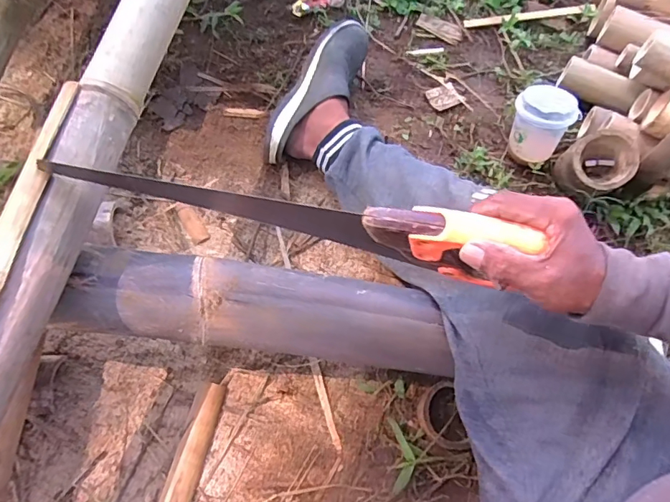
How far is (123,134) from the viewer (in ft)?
1.650

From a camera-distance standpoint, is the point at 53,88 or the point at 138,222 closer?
the point at 138,222

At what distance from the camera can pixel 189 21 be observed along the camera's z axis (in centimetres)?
90.3

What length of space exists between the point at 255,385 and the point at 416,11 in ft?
2.432

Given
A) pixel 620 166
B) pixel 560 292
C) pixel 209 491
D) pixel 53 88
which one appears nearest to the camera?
pixel 560 292

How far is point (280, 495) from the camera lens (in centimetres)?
57.4

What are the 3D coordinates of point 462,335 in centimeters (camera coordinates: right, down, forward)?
(13.4, 9.0, 50.3)

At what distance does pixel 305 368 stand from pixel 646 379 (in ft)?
1.258

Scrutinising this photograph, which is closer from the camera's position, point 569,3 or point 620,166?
point 620,166

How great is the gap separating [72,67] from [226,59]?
27.3 cm

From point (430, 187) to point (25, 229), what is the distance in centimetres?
43.5

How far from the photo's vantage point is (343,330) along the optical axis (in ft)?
1.756

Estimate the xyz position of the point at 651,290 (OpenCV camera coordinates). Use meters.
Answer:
(0.226, 0.028, 0.340)

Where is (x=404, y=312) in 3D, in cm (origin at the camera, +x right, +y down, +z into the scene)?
(8.0, 7.0, 54.5)

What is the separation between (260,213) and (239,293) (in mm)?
124

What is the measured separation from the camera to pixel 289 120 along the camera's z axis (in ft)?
2.380

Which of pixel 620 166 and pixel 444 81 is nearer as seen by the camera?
pixel 620 166

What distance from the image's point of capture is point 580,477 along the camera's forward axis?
1.263 ft

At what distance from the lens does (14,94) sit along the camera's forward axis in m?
0.823

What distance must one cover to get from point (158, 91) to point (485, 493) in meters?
0.768

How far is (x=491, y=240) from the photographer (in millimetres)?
355

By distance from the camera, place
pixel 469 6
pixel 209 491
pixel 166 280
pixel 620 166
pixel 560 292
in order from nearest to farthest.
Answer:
pixel 560 292 → pixel 166 280 → pixel 209 491 → pixel 620 166 → pixel 469 6

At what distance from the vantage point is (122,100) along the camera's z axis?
0.496 meters
